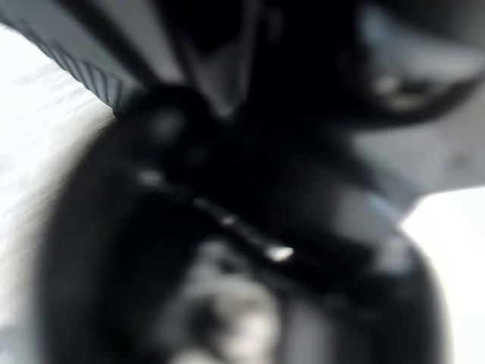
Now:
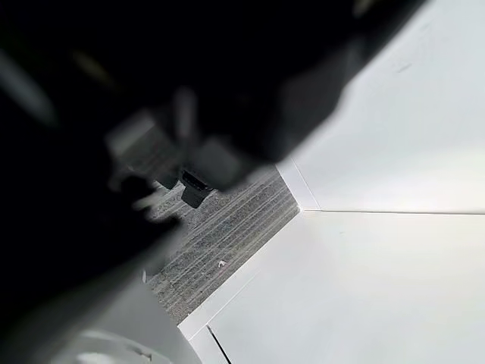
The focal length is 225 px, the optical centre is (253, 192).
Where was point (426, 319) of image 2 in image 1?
out of view
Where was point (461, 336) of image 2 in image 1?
out of view
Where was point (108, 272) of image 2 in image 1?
on the gripper
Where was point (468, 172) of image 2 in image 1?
out of view
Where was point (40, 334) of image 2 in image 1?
on the gripper
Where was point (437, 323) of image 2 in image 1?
out of view
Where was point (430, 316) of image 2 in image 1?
out of view
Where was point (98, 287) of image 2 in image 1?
on the gripper
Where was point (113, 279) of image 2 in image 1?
on the gripper
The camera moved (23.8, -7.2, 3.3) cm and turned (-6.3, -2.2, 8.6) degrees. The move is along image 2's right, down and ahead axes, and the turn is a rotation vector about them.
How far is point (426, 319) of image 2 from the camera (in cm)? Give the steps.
In image 1: out of view, so can't triangulate
Depth by eye ≈ 32.5 cm
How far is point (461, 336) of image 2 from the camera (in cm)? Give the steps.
In image 1: out of view, so can't triangulate
Depth by eye ≈ 27.5 cm
